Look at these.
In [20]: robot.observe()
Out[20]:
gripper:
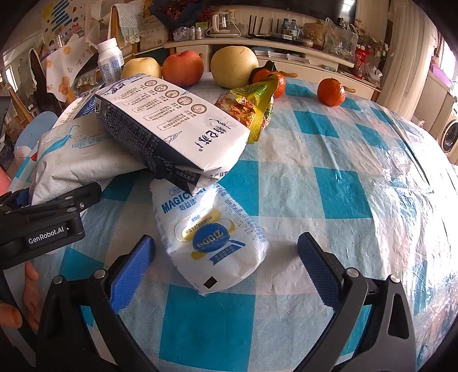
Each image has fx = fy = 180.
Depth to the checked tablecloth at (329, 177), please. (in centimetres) 14.8 centimeters.
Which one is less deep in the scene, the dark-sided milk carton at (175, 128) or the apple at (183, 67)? The dark-sided milk carton.
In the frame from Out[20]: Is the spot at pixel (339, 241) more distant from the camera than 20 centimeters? No.
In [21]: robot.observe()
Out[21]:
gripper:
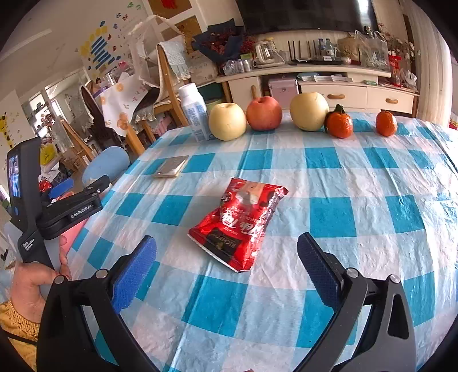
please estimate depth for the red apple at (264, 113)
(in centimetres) 31.7 centimeters.
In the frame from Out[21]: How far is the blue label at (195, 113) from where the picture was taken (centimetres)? 34.7 centimeters.
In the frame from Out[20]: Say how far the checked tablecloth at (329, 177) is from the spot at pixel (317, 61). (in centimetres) 136.2 centimeters.
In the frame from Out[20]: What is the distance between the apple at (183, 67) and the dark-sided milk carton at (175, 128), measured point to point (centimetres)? 22.3 centimeters.
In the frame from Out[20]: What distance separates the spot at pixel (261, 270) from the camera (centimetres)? 10.3 centimeters.
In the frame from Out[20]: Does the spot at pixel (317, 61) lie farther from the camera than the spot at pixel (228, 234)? Yes.
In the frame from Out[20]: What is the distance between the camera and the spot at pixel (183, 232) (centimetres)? 10.4 centimeters.
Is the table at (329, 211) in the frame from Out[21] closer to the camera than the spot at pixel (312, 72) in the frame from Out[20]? Yes.
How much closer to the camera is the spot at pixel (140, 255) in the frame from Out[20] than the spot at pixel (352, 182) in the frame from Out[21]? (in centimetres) 10.7 centimeters.
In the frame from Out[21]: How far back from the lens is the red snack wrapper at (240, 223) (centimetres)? 18.7 centimeters.
